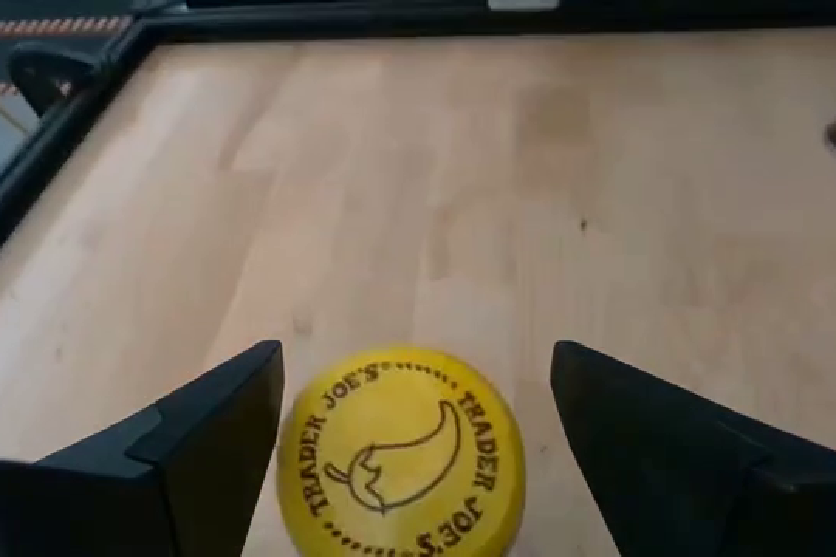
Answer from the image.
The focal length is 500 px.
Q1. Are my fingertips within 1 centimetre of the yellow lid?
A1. No.

